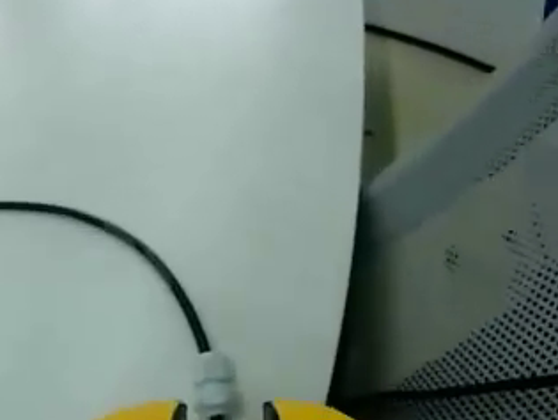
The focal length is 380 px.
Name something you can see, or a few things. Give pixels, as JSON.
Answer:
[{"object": "small white cable gland", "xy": [213, 381]}]

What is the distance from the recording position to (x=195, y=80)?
0.334 meters

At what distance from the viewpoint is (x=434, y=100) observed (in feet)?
6.238

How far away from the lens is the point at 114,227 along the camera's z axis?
22.5 centimetres

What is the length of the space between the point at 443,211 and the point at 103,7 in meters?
0.498

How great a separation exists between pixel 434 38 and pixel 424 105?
0.794 m

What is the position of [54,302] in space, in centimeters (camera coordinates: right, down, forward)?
(-13.3, 5.4, 18.9)

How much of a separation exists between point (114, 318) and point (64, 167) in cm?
13.4

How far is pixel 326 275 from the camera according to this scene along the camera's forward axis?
22.8 cm

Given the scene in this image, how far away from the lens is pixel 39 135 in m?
0.270

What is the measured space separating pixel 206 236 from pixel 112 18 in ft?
1.204

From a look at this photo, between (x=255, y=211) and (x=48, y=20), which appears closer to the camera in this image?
(x=255, y=211)

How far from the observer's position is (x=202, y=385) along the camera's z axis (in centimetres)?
17.2

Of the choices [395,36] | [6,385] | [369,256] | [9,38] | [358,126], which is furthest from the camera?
[395,36]

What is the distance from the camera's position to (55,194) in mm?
236

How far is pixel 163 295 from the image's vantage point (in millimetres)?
204

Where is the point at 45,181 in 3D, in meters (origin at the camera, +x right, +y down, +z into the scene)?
(-0.174, -0.024, 0.241)

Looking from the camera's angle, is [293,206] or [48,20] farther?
[48,20]
